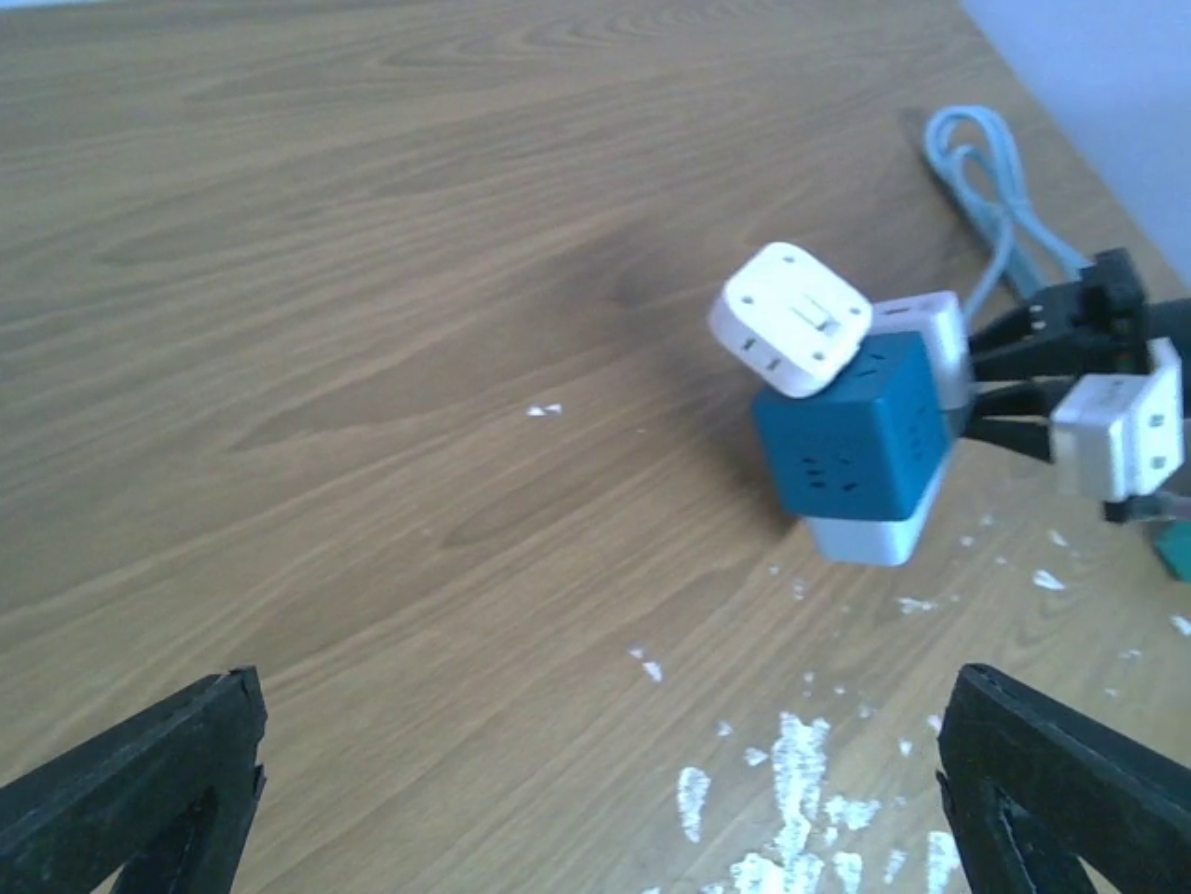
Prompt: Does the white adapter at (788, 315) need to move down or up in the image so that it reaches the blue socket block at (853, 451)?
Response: down

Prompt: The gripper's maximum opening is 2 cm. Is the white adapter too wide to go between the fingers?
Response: yes

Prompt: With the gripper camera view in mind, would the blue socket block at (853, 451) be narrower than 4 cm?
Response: no

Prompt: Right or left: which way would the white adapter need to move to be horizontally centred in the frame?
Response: left

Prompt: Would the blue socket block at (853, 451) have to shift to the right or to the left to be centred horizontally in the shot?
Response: left

